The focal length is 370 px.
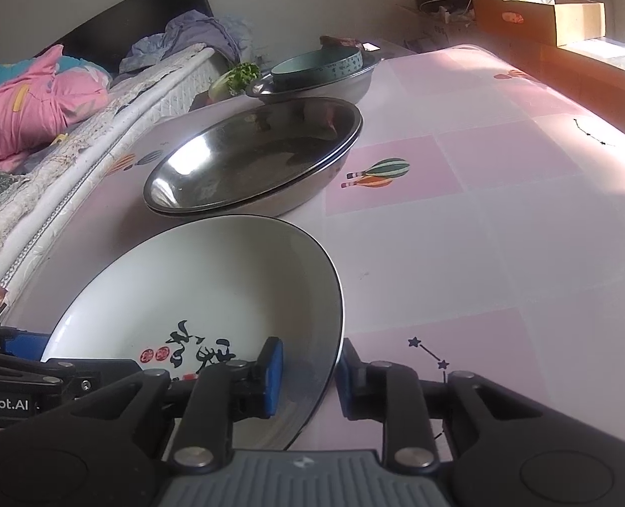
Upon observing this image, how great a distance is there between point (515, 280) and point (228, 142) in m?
0.30

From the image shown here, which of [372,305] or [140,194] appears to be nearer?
[372,305]

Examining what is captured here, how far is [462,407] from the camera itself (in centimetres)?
7.1

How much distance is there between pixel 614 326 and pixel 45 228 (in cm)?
68.2

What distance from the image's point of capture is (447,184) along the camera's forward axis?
25.4 cm

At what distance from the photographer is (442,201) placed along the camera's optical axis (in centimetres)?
24.1

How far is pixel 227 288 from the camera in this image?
0.659 feet

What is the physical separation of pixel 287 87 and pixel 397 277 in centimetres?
29.0

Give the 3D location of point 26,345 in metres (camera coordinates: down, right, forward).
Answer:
(0.054, -0.171, 0.171)

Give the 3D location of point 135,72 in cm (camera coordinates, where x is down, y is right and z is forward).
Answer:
(-74.4, -71.6, 127.3)

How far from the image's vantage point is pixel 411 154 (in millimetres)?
298

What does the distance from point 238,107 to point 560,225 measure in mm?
478

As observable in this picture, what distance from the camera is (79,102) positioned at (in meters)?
0.78

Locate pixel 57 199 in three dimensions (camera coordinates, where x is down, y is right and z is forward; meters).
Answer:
(-0.091, -0.422, 0.513)

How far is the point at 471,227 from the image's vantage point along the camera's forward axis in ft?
0.70

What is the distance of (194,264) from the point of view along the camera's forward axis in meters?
0.21

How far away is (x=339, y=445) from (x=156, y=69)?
127.9 centimetres

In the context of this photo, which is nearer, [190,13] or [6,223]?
[6,223]

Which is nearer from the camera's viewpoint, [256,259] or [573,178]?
[256,259]

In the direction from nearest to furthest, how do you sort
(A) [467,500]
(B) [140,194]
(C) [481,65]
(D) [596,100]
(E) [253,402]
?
(A) [467,500] → (E) [253,402] → (B) [140,194] → (C) [481,65] → (D) [596,100]

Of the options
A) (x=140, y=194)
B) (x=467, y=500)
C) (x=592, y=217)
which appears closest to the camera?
(x=467, y=500)

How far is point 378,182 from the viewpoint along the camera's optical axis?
0.28 m

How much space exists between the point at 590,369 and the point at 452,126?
0.26 m
